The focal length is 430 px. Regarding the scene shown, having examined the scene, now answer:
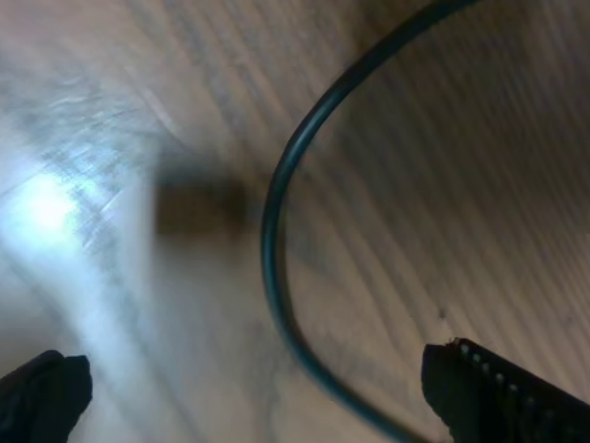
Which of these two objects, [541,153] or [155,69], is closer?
[155,69]

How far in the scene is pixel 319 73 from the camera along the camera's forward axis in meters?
0.125

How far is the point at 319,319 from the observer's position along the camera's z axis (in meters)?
0.146

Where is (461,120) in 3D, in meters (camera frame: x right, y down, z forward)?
(0.051, -0.031, 0.136)

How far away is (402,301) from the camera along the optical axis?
149mm

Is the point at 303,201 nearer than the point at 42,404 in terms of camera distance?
No

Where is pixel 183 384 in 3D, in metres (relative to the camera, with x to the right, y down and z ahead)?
(-0.039, 0.056, 0.143)

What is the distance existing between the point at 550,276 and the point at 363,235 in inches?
2.77

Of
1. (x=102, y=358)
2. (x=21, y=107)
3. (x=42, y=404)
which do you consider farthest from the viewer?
(x=102, y=358)

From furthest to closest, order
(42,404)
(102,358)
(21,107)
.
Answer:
1. (102,358)
2. (21,107)
3. (42,404)

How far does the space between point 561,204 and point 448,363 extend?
0.090m

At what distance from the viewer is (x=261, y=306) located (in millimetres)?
141

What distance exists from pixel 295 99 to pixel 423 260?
6.8cm

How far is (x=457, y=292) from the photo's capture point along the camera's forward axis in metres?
0.152

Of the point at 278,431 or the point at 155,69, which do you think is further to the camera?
the point at 278,431

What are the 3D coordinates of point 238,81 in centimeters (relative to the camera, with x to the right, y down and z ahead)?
(-1.7, -4.0, 12.1)

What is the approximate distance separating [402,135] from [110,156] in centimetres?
8.9

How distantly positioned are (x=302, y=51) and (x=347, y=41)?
0.045 feet

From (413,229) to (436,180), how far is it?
1.7 cm

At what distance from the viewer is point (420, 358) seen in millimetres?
157

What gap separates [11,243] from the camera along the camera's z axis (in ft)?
0.396

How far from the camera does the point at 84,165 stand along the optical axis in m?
0.119

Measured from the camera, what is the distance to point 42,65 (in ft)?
0.365
